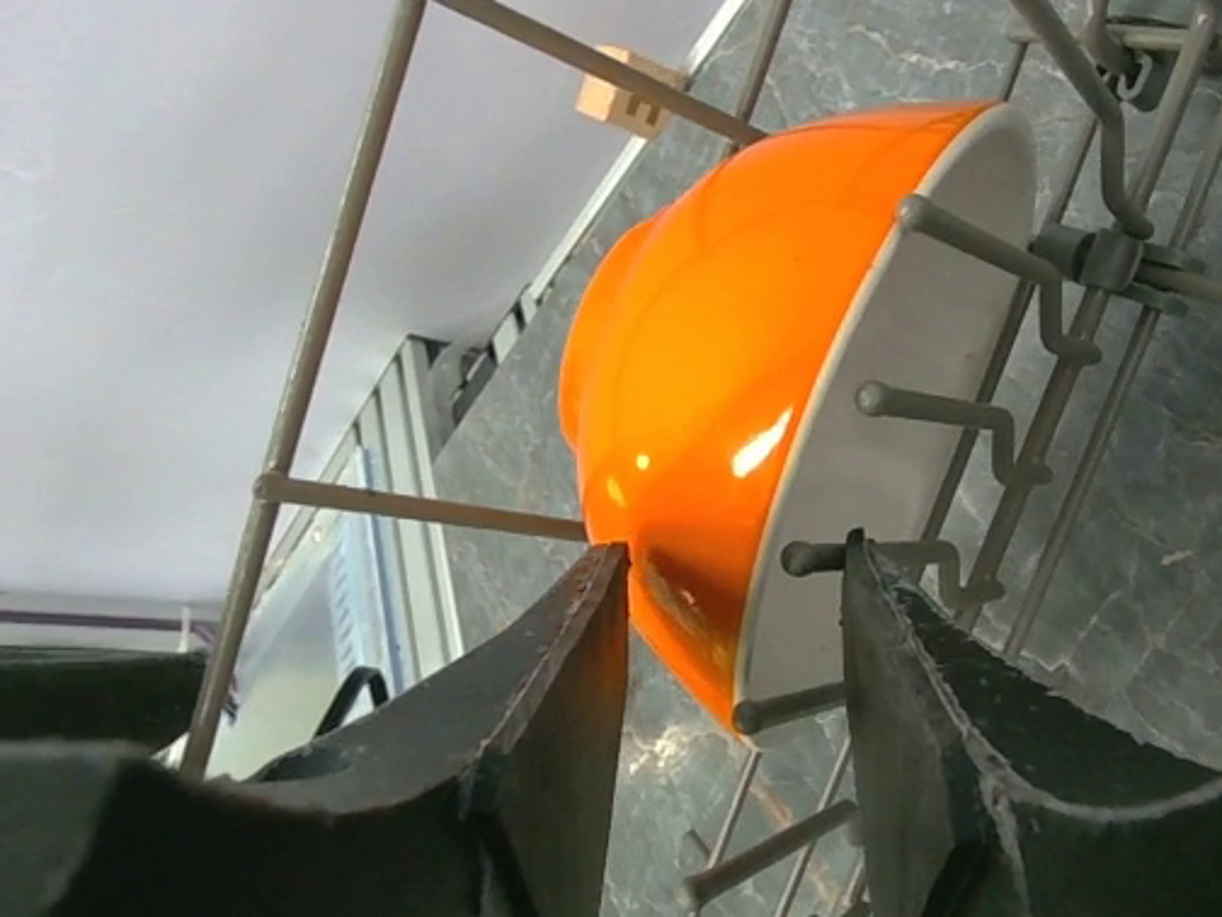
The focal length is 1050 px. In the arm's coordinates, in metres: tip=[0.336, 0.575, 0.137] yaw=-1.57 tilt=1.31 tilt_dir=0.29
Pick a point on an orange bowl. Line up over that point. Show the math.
Orange bowl: at (767, 302)
Going straight down, the gripper lands at: (733, 562)
Gap right in the image ~ 0.016 m
Gap up in the image ~ 0.032 m
Image right, in the arm's axes = (cos(yaw), sin(yaw)) = (cos(-1.57), sin(-1.57)) = (0.001, -1.000)
Image up, in the arm's axes = (-sin(yaw), cos(yaw)) = (1.000, 0.001)
Move = gap right * image right + gap up * image up = 0.016 * (0.001, -1.000) + 0.032 * (1.000, 0.001) = (0.032, -0.016) m
Goal = tip + move = (0.336, 0.575) + (0.032, -0.016) = (0.368, 0.559) m
Distance to move = sqrt(0.032**2 + (-0.016)**2) = 0.036 m
Lined up before the move (within 0.02 m)? 0.036 >= 0.02, so no
